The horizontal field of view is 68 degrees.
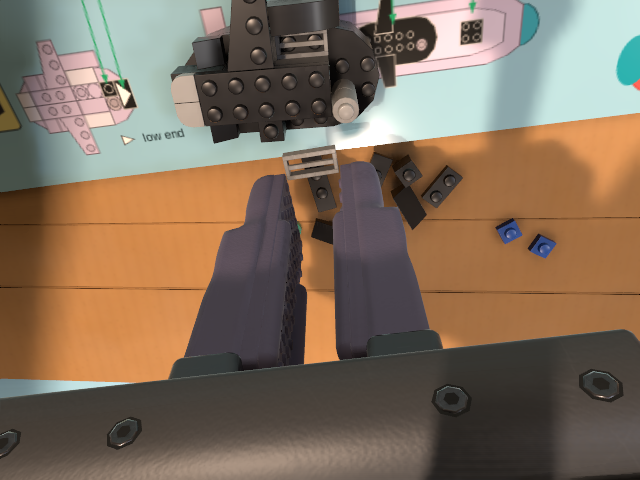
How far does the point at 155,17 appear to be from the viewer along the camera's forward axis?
0.16 meters

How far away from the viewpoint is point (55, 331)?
22.6 centimetres

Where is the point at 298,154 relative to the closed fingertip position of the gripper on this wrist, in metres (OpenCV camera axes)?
(-0.006, -0.015, -0.013)

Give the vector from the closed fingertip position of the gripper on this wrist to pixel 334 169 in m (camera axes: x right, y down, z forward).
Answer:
(0.004, -0.011, -0.010)

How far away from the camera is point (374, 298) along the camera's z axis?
9.1cm

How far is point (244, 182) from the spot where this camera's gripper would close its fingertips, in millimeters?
52

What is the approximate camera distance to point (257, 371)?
0.226 feet

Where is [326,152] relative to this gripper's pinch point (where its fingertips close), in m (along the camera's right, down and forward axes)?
(0.002, -0.015, -0.014)

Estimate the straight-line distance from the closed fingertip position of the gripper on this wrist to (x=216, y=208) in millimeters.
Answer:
63

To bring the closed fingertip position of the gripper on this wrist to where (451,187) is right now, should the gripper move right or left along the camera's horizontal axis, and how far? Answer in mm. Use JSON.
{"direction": "right", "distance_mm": 52}

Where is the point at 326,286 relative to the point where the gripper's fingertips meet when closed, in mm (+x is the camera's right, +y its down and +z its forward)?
(3, 31, 59)

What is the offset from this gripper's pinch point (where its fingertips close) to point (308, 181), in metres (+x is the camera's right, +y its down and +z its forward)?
(-0.005, -0.013, 0.036)

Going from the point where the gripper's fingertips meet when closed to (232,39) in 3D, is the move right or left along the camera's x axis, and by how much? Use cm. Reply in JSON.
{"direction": "left", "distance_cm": 2.5}

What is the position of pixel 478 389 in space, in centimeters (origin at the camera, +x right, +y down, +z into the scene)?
(2.0, 1.9, 6.0)

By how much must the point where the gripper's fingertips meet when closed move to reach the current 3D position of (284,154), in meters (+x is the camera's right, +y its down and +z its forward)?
(-0.011, -0.015, -0.011)

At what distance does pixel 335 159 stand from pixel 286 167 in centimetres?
1.5

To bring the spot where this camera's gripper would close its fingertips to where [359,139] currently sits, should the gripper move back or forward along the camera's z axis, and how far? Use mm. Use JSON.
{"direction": "forward", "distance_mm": 29}

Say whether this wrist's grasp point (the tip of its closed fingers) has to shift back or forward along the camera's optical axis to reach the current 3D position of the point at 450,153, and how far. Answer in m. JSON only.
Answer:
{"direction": "forward", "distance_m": 0.033}
